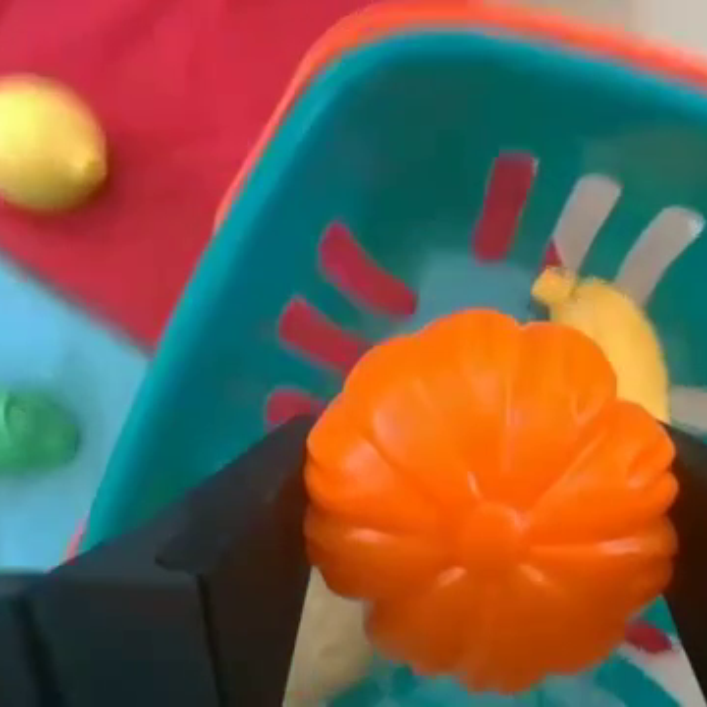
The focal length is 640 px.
Input: Looking at the picture, what's the actual width of the orange pumpkin? (Unit: millimetres) Reply in plain English.
Output: Close to 45 mm.
Input: Find the distance between the orange pumpkin and the camera. (Unit: millimetres) Reply in plain English.
Output: Somewhere near 83 mm.
